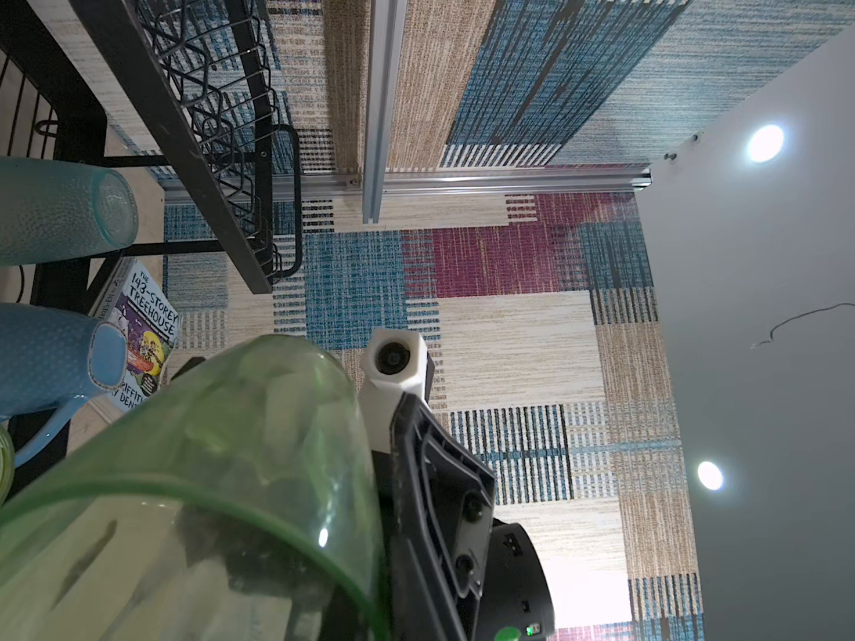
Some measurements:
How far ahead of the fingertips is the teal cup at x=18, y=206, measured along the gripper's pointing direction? Something like 9 inches.
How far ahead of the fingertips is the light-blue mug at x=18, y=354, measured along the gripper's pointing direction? Something like 7 inches.
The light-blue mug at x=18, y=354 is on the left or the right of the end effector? Easy: left.
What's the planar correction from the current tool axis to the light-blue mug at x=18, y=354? Move the gripper 10 inches left and 2 inches down.
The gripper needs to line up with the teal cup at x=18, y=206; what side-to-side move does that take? I'd say 10 inches left.
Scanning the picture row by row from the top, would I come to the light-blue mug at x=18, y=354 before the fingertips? Yes.
